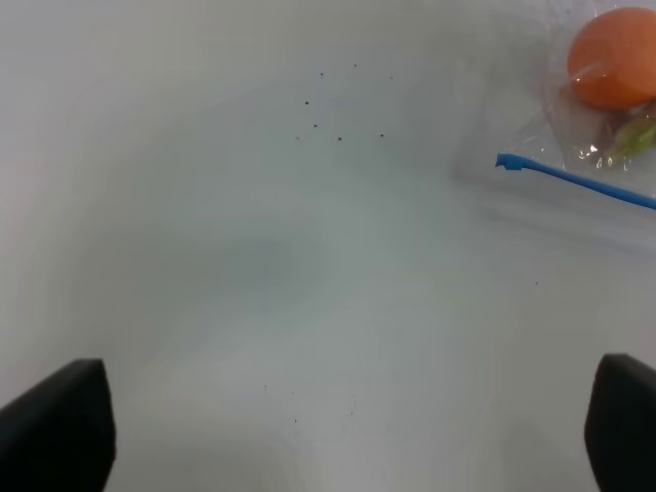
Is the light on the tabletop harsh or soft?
The light is soft, with only faint, blurry shadows on the tabletop.
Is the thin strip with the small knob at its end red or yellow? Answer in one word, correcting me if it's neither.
Blue
If I'm looking through this camera, how far away is the orange near (614, 57)?
That's 40.4 cm.
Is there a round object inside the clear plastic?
Yes, a round object can be seen through the clear plastic.
Is the strip near (507, 160) out past 80 cm from the camera?
no
